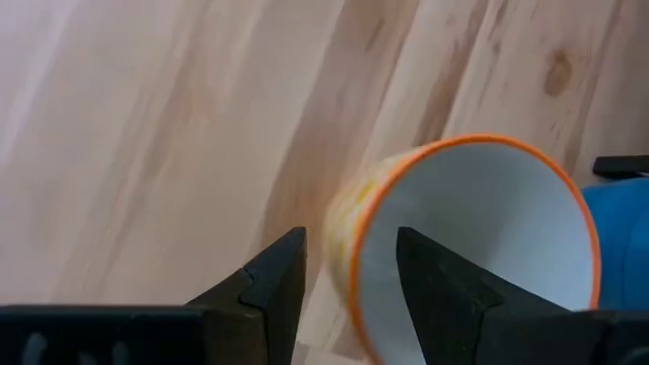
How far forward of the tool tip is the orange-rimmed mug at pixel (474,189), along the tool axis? 3.2 centimetres
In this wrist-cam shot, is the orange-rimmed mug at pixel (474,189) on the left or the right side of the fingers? right
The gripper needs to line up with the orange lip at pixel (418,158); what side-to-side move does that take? right by 1.6 centimetres
